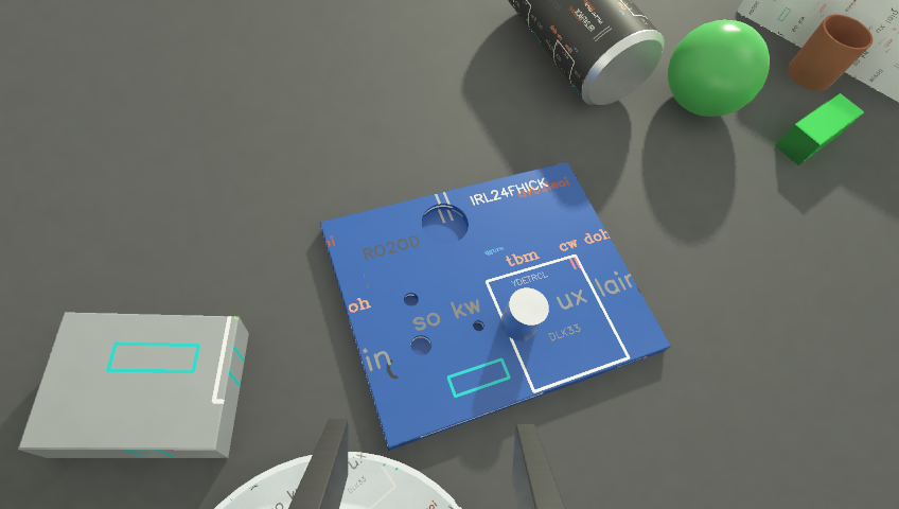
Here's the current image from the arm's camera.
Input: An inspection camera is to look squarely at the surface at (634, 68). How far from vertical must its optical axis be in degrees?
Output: approx. 90 degrees
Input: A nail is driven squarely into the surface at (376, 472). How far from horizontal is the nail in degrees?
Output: approx. 61 degrees
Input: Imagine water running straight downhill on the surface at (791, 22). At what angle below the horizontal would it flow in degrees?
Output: approx. 90 degrees
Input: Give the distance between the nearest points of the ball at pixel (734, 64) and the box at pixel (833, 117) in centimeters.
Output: approx. 3.4 cm
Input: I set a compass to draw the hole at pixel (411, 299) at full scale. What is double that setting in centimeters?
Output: approx. 0.8 cm
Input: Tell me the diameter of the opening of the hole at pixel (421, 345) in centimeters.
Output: approx. 1.2 cm
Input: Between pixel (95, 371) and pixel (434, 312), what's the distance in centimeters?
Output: approx. 17.0 cm
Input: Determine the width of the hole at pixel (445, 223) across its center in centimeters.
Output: approx. 2.9 cm
